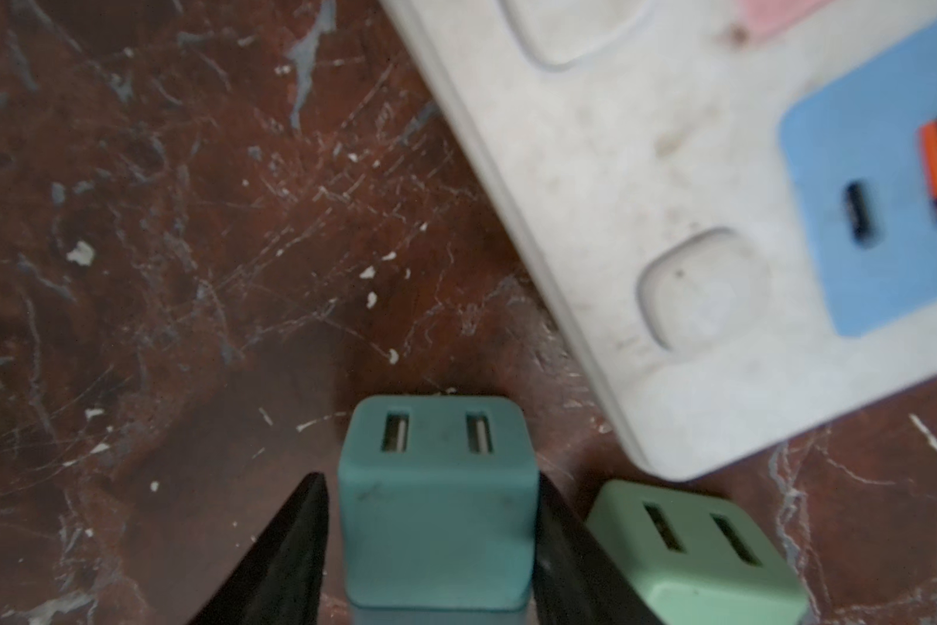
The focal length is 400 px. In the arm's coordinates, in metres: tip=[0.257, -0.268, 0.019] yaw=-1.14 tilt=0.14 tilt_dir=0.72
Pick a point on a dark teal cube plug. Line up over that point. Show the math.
Dark teal cube plug: at (433, 506)
Going straight down, the gripper lands at: (424, 500)
Gap right in the picture ≈ 0.003 m
Gap up in the picture ≈ 0.015 m
Picture right, in the arm's axes = (cos(yaw), sin(yaw)) = (cos(-1.14), sin(-1.14)) = (0.418, -0.909)
Picture up, in the arm's axes = (-sin(yaw), cos(yaw)) = (0.909, 0.418)
Move = gap right × picture right + gap up × picture up = 0.003 × (0.418, -0.909) + 0.015 × (0.909, 0.418) = (0.015, 0.004) m
Target = tip + move = (0.257, -0.268) + (0.015, 0.004) = (0.272, -0.264) m
Length of the move = √(0.015² + 0.004²) = 0.016 m
Lined up before the move (within 0.02 m)? 0.016 < 0.02, so yes
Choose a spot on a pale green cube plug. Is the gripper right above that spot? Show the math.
Pale green cube plug: at (695, 555)
Going straight down, the gripper lands at: (424, 500)
Gap right in the picture ≈ 0.061 m
Gap up in the picture ≈ -0.006 m
Picture right, in the arm's axes = (cos(yaw), sin(yaw)) = (cos(-1.14), sin(-1.14)) = (0.418, -0.909)
Picture up, in the arm's axes = (-sin(yaw), cos(yaw)) = (0.909, 0.418)
Move = gap right × picture right + gap up × picture up = 0.061 × (0.418, -0.909) + (-0.006) × (0.909, 0.418) = (0.020, -0.058) m
Target = tip + move = (0.257, -0.268) + (0.020, -0.058) = (0.277, -0.326) m
Length of the move = √(0.020² + (-0.058)²) = 0.061 m
Lined up (within 0.02 m)? 0.061 ≥ 0.02, so no
